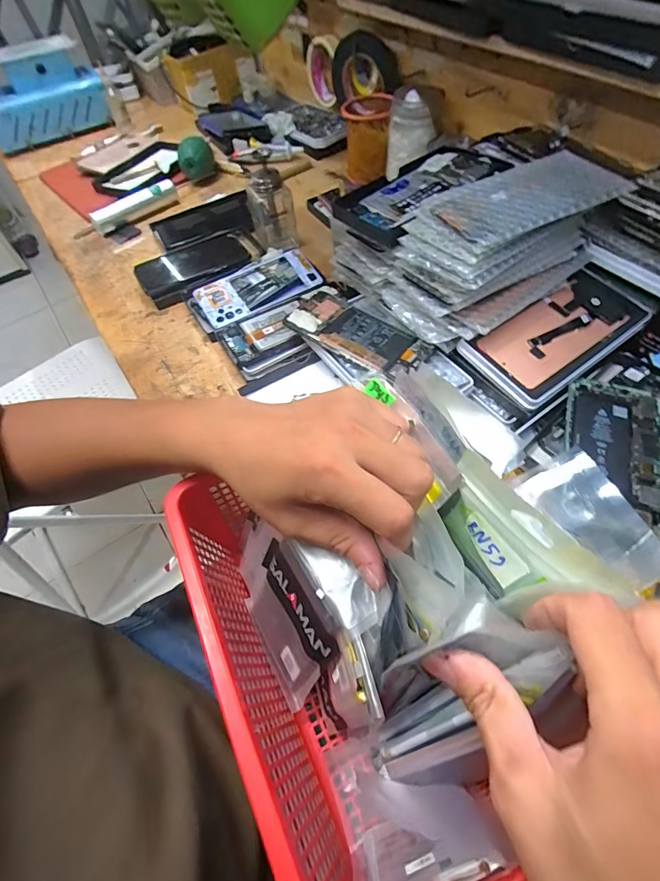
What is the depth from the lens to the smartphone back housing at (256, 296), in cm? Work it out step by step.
Edges: (199, 313), (310, 262)
Actual size parallel to the image plane ≈ 16.0 cm
Size in the image = √((310 − 199)² + (313 − 262)²) = 122 px
Focal length ≈ 400 px
Distance = focal length × actual size ÷ size in the image = 400 × 16.0 ÷ 122 = 52.5 cm
